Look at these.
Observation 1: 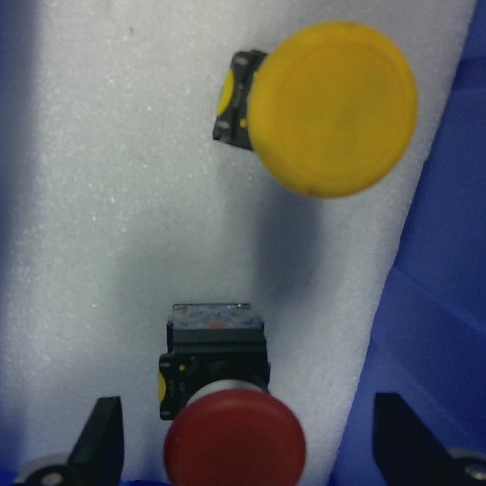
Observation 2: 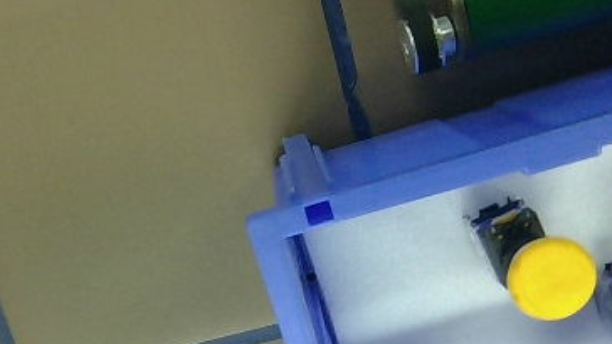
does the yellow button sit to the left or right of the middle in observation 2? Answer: right
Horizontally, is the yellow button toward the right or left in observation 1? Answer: right
